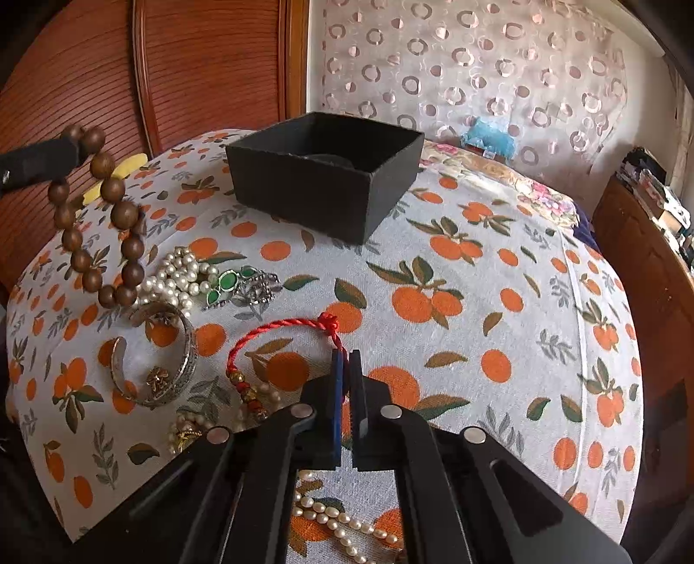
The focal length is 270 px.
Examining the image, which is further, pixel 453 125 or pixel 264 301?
pixel 453 125

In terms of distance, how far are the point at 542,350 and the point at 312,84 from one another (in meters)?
2.426

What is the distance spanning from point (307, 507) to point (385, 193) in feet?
0.628

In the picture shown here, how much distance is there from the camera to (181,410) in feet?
0.349

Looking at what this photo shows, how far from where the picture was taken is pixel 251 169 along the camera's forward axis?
0.588 feet

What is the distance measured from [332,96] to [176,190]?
2125 millimetres

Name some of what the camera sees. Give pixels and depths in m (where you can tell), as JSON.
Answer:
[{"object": "wooden headboard", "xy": [173, 65]}, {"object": "white pearl bracelet", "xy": [177, 277]}, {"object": "red cord bracelet", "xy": [282, 334]}, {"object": "silver bangle", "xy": [160, 352]}, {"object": "pearl necklace", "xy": [338, 525]}, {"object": "orange-print cloth", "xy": [477, 260], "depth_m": 0.185}]

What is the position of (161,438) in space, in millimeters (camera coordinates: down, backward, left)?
(73, -95, 93)

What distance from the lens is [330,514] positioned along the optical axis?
0.270ft

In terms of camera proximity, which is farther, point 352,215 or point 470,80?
point 470,80

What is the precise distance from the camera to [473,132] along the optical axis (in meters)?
1.475

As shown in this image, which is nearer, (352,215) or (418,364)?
(418,364)

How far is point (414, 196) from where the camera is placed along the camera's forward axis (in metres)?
0.236

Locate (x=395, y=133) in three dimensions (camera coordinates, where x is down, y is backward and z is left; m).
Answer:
(-0.152, -0.221, -0.047)

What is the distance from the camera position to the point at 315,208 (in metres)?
0.178

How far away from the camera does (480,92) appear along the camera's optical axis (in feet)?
4.149

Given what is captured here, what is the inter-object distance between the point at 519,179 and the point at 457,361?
49.20 inches

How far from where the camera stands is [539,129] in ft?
3.915
